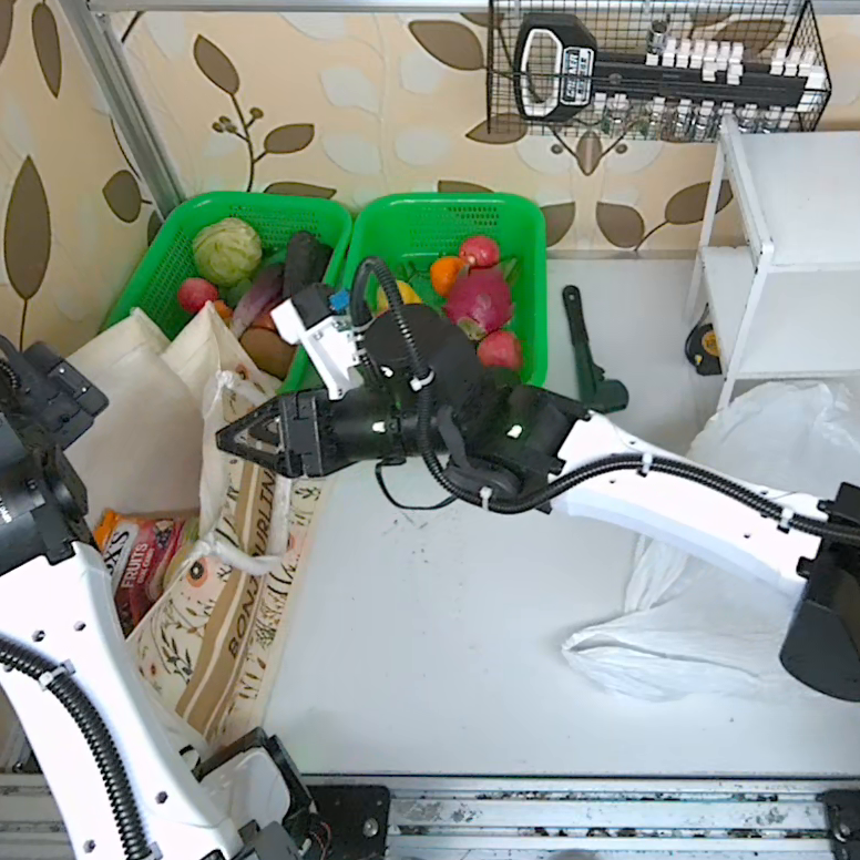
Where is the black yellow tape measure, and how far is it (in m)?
(699, 355), 1.073 m
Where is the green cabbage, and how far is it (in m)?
(227, 251), 1.119 m
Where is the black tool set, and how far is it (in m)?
(560, 69), 0.849 m
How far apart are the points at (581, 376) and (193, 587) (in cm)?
54.4
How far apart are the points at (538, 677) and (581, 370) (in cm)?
38.9
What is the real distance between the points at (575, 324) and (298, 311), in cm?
55.1
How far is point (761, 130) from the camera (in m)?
0.895
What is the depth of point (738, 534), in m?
0.514
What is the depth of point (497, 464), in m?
0.569
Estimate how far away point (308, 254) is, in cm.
113.2
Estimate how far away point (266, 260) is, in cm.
117.5
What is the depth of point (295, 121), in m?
1.088
